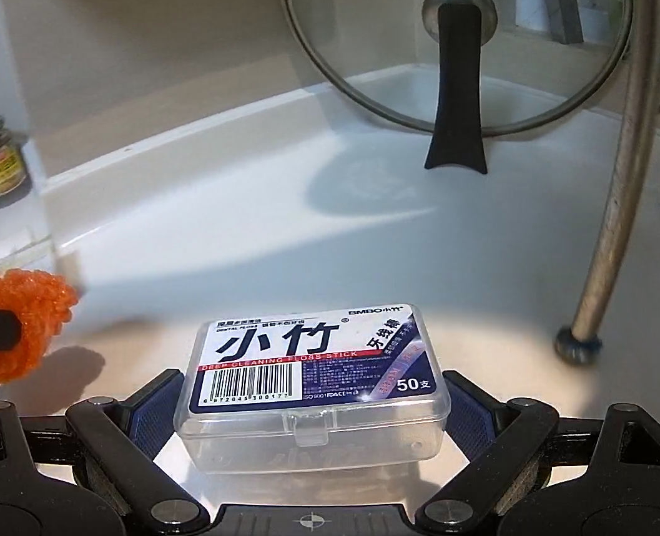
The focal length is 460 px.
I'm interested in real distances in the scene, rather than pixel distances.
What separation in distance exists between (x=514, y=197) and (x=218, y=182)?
273 mm

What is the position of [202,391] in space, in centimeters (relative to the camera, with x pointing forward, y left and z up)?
(12.4, 3.5, -3.4)

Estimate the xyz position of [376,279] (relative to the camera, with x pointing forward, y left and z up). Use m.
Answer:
(0.305, -0.030, -0.007)

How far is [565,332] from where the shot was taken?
0.790 ft

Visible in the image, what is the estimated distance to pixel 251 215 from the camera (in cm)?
38.1

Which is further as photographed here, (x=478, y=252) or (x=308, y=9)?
(x=308, y=9)

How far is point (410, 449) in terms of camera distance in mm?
123

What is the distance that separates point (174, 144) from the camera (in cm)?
39.9

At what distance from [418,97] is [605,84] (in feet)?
0.772

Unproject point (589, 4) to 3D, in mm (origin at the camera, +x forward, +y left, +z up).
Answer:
(402, -293, 293)

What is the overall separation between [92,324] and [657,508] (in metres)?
0.311

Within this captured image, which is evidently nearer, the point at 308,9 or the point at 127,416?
the point at 127,416

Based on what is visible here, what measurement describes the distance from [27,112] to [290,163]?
258mm

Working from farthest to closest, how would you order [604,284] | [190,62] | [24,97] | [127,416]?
[190,62]
[24,97]
[604,284]
[127,416]

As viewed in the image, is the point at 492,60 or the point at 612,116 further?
the point at 492,60

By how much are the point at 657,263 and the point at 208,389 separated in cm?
33.7

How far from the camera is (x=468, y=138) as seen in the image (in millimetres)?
399

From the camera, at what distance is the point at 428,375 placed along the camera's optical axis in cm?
12.5

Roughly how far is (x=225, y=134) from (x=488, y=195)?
25.1cm

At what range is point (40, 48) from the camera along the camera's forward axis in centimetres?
29.1

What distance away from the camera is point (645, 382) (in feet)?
0.706

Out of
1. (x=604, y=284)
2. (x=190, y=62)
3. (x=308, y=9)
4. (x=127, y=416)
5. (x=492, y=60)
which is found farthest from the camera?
(x=492, y=60)

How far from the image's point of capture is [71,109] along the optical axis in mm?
334
